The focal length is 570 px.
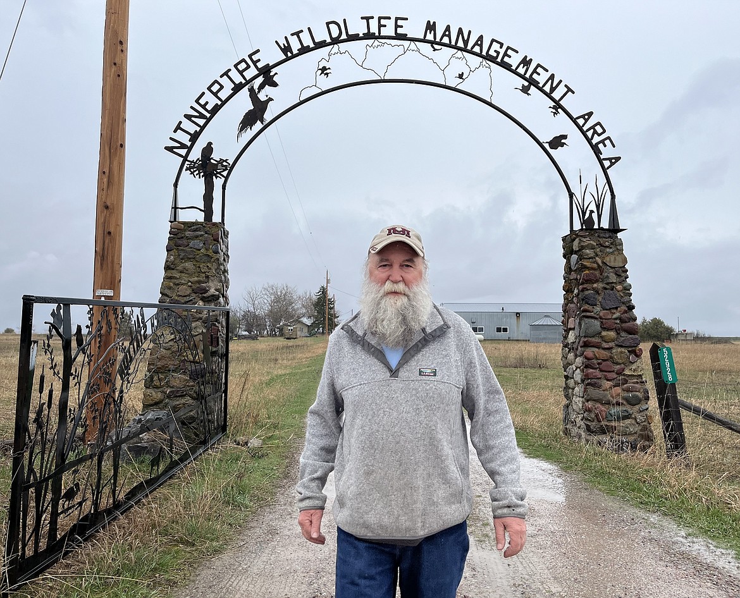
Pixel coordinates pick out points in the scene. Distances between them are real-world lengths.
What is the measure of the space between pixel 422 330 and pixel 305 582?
2.08m

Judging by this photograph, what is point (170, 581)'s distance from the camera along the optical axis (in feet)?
10.8

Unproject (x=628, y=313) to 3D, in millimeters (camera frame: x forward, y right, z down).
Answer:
(6988, 3180, 183)

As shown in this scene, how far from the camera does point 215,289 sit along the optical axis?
7.19 metres

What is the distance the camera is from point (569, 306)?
752 centimetres

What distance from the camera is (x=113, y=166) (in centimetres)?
623

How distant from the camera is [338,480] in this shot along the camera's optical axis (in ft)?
6.63

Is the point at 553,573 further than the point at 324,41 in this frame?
No

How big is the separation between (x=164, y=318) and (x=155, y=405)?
156cm

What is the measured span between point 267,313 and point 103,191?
63.1 m

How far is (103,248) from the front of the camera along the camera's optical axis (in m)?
6.16

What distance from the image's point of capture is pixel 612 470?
5695 millimetres

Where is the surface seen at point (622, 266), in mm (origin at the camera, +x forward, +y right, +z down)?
(7023, 3118, -403)

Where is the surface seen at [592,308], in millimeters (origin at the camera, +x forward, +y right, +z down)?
(6965, 2727, 120)

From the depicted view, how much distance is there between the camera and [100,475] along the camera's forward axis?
3.78 meters

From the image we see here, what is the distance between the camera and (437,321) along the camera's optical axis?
2068 mm

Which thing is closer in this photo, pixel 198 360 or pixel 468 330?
pixel 468 330

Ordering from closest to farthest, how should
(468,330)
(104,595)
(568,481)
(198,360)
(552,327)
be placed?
(468,330) < (104,595) < (568,481) < (198,360) < (552,327)

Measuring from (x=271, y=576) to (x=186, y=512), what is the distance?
1014 millimetres

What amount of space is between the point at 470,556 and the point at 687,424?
20.0 feet

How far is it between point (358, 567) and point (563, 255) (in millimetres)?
6654

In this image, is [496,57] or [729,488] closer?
[729,488]

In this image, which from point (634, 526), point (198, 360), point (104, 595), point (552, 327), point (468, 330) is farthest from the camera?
point (552, 327)
